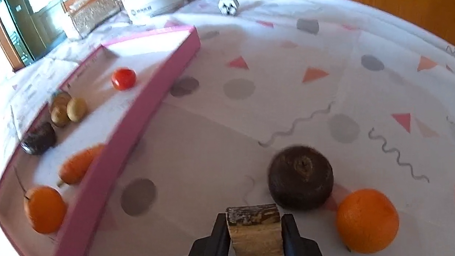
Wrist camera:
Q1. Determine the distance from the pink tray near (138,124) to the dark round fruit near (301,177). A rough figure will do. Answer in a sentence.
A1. It comes to 14 cm.

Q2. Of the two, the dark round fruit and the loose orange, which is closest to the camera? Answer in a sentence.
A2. The loose orange is the nearer one.

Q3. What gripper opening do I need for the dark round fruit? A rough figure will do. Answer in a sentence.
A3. It measures about 4 cm.

